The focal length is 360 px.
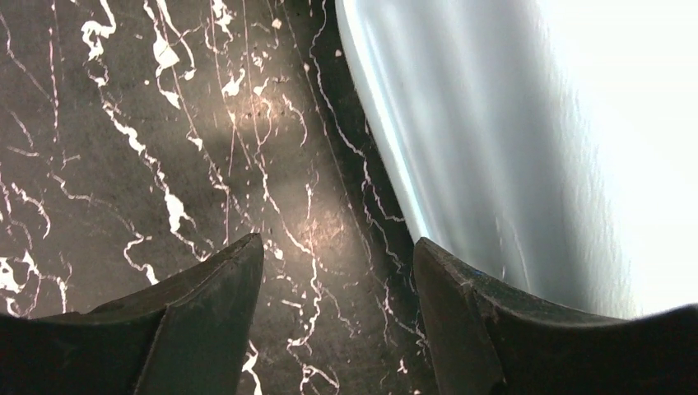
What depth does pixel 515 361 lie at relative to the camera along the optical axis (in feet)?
0.21

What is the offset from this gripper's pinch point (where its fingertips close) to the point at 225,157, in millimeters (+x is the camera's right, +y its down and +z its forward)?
(-84, -50, 113)

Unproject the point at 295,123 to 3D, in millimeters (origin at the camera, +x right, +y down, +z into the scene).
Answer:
(-36, -59, 270)

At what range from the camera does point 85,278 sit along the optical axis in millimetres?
254

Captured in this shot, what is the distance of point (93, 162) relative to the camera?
242 millimetres

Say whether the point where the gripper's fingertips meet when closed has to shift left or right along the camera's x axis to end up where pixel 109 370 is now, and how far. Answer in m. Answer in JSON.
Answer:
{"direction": "left", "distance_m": 0.035}

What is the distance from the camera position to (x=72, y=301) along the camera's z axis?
0.837 feet

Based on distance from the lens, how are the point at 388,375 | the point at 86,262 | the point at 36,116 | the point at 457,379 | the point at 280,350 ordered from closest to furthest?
the point at 457,379 < the point at 36,116 < the point at 86,262 < the point at 280,350 < the point at 388,375

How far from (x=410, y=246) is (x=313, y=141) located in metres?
0.12

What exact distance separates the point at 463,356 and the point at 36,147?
0.28 m

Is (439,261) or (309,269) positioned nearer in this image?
(439,261)

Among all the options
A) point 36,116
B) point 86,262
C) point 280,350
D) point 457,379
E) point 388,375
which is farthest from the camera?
point 388,375

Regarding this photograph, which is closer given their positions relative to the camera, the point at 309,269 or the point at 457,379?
the point at 457,379

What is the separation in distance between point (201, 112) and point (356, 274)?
177 mm

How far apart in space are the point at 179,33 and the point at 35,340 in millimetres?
248

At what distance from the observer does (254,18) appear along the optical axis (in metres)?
0.25

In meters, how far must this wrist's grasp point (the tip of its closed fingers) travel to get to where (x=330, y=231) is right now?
0.14

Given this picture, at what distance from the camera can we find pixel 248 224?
27.5 cm

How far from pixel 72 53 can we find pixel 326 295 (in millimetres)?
250

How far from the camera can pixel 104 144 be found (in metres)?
0.24

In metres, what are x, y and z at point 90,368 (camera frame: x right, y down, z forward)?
(-0.038, 0.025, 0.053)

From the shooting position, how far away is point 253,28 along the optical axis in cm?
25.1

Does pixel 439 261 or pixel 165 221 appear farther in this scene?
pixel 165 221

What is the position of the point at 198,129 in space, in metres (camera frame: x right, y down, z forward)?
(-0.103, -0.051, 0.255)

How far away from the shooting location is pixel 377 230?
0.30 metres

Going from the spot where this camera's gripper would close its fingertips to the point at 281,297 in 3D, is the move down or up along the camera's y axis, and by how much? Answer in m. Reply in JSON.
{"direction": "down", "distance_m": 0.062}

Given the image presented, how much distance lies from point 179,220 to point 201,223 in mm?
15
